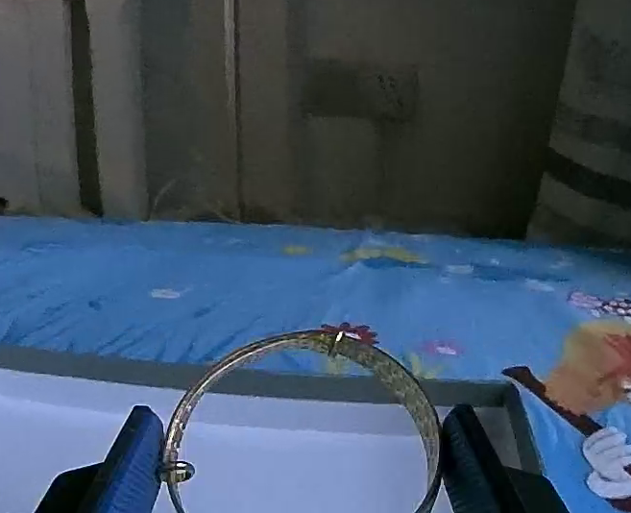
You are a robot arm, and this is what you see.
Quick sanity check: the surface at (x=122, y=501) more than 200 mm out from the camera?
Nope.
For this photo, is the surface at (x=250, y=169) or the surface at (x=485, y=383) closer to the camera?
The surface at (x=485, y=383).
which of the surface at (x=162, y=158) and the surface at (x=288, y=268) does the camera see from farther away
The surface at (x=162, y=158).
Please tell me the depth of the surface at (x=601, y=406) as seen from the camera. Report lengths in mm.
Approx. 287 mm.
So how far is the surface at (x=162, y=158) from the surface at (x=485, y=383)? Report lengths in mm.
Approx. 818 mm.
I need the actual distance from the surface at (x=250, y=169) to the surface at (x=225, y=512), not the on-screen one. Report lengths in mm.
Approx. 788 mm.
